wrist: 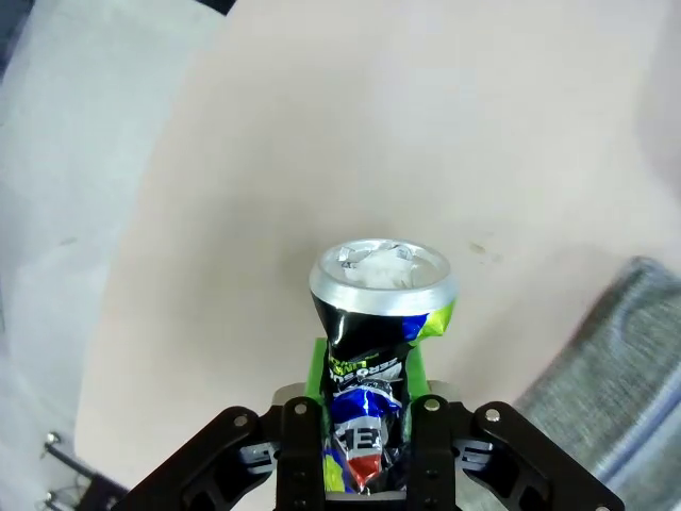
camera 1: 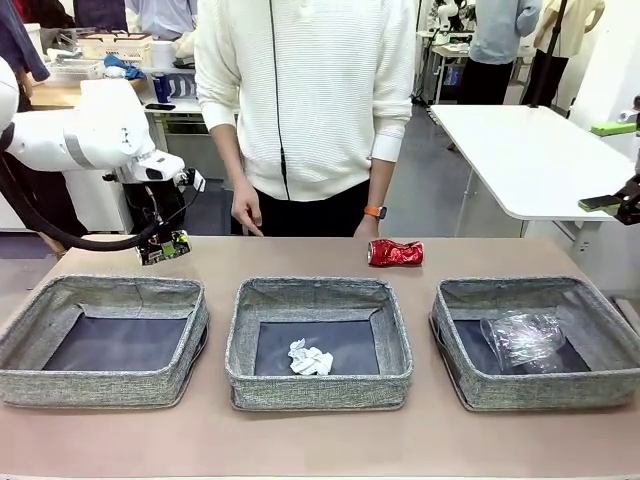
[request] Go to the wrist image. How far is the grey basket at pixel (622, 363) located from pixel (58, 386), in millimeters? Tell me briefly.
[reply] ~1845 millimetres
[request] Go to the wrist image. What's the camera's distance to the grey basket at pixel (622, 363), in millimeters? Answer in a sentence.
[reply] It's roughly 177 millimetres from the lens.
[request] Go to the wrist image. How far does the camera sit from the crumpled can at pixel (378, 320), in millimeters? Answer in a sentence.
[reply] The camera is 119 millimetres from the crumpled can at pixel (378, 320).
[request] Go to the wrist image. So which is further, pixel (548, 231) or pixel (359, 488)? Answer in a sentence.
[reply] My answer is pixel (548, 231).
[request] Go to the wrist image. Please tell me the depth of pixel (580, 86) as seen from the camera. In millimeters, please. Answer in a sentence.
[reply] That's 165 millimetres.
